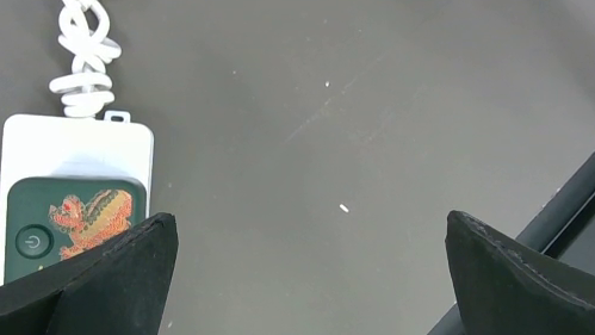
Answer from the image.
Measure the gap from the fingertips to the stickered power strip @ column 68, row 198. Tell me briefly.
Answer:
About 12.4 cm.
